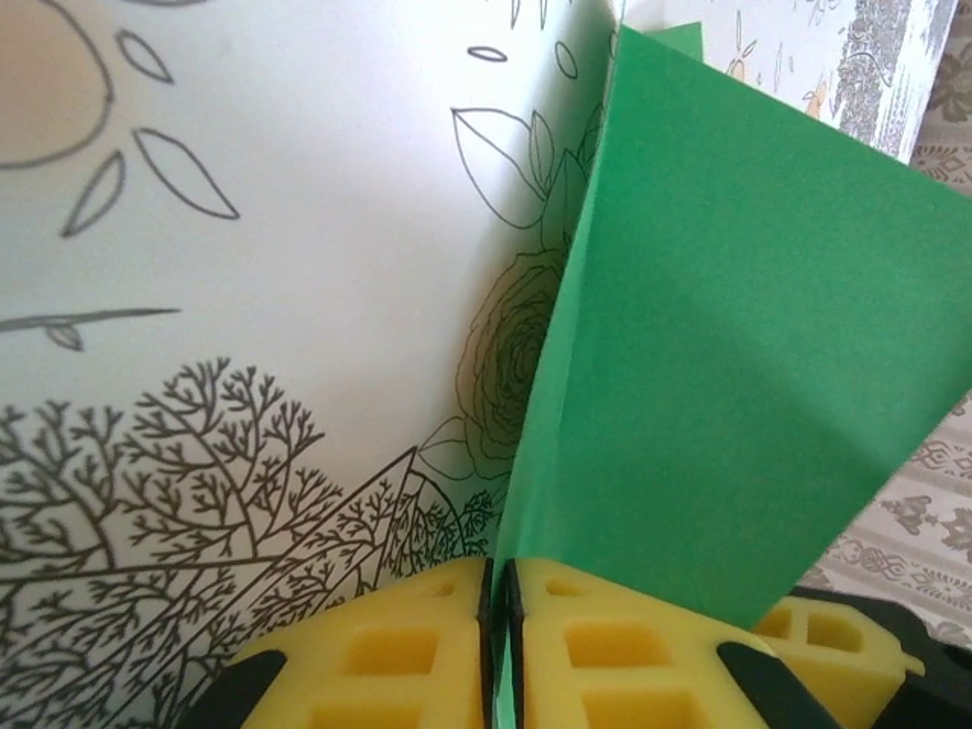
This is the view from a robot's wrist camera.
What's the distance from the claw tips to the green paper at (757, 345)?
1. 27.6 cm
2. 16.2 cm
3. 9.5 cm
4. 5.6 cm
4.
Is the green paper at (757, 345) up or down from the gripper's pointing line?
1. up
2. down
1.
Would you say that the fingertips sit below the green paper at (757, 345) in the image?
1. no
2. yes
2.
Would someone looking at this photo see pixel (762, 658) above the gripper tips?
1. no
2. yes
1.
